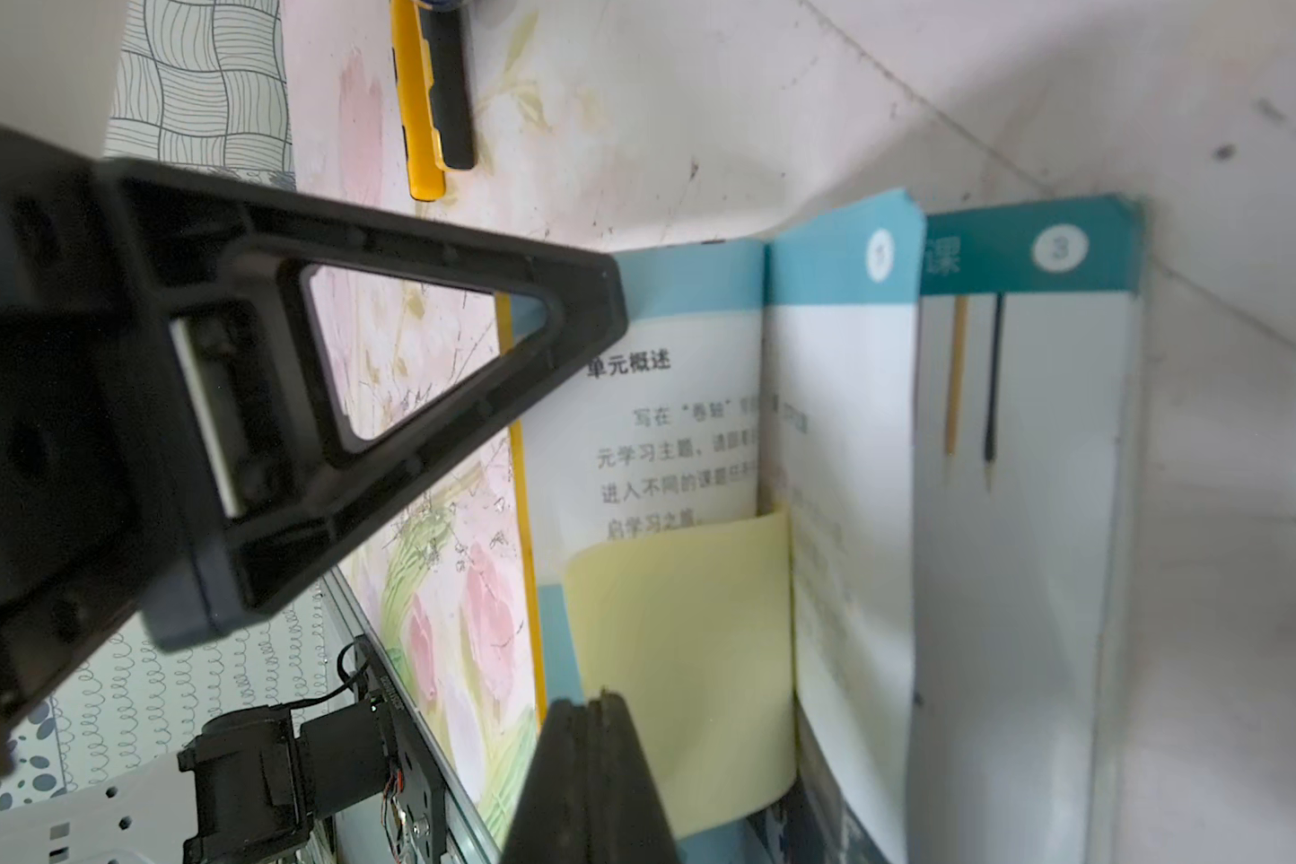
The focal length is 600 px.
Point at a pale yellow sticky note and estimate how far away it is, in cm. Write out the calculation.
Position in the image: (674, 602)
Endpoints: (671, 532), (719, 823)
Span in the image = sqrt((719 - 671)^2 + (823 - 532)^2) = 295 px
Physical span ≈ 6.0 cm
Depth = focal length * physical span / span in the image = 600 * 6.0 / 295 = 12.2 cm
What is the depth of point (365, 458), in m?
0.110
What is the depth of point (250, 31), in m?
0.628
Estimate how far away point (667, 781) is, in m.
0.122
